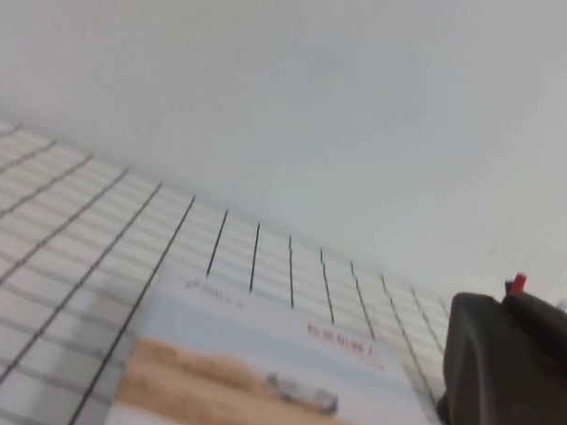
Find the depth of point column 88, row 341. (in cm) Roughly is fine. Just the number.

41

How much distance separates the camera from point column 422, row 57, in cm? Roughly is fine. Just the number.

71

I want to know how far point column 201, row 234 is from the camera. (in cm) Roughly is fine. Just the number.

68

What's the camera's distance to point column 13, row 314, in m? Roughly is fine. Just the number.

0.40

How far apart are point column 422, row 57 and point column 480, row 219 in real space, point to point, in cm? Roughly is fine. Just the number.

24

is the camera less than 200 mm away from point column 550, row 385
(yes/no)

Yes

